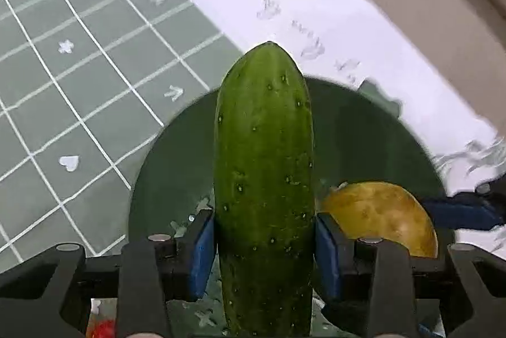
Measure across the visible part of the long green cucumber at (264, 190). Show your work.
Real span ≈ 3.1 cm
Edges: (214, 190), (313, 190)
Span in the image = 313 − 214 = 99 px
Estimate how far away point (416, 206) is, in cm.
17.6
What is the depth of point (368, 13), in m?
0.418
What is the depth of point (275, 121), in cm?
11.9
